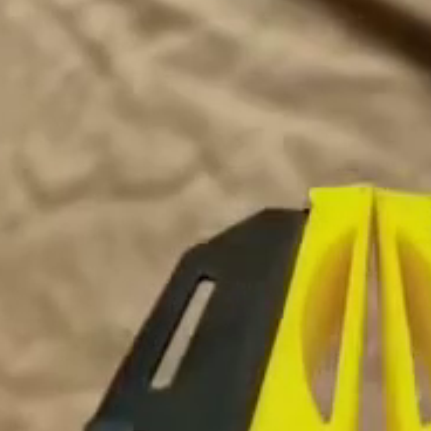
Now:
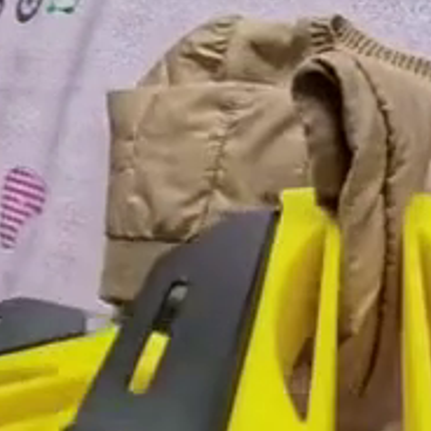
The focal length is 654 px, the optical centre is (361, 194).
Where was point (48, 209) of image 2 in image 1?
out of view
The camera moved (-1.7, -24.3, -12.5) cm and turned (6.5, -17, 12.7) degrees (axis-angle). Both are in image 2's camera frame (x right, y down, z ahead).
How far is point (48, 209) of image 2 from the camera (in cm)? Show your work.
Match in image 1: out of view, so can't triangulate
Depth by eye ≈ 72.0 cm
